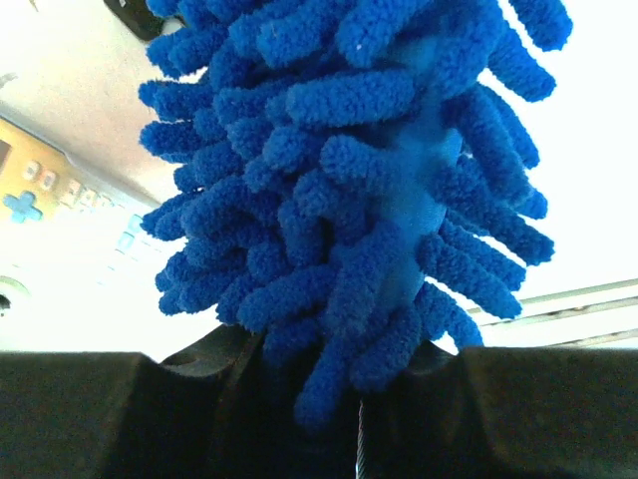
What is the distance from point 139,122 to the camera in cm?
23.3

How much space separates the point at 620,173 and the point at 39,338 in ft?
1.371

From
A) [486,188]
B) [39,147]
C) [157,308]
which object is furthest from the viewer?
[157,308]

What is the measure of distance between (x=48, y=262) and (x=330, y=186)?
237 mm

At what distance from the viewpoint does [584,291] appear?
0.970 feet

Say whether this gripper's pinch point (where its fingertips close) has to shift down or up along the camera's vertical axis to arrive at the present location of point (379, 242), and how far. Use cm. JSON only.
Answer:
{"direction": "up", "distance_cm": 1.7}

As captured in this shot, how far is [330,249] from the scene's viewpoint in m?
0.083

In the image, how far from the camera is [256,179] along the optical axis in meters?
0.076

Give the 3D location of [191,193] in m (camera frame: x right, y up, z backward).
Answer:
(-0.033, 0.012, -0.100)

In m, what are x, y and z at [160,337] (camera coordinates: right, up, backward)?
(-0.109, -0.068, -0.269)

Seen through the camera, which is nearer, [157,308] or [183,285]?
[183,285]

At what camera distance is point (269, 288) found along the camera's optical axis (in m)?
0.083

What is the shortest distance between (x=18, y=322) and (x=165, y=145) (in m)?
0.248

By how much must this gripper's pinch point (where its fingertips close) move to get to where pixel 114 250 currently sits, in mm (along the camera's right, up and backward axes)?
(-124, 11, -89)

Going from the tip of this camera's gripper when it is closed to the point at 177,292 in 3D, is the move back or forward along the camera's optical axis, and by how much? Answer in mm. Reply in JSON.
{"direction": "back", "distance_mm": 49}

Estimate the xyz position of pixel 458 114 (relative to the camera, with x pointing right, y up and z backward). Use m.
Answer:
(0.027, 0.024, -0.076)

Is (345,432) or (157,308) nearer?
(345,432)

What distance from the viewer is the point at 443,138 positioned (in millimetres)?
79

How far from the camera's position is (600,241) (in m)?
0.284

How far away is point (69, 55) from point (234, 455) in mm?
244

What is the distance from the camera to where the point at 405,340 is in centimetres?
7.8

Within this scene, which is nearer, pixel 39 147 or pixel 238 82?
pixel 238 82

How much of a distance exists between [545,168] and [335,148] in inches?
9.74

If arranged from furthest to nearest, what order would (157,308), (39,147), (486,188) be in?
(157,308) > (39,147) > (486,188)

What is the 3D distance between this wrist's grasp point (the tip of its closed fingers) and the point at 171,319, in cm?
15.4

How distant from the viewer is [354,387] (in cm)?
7.8

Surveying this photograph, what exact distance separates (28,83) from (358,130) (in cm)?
23.7
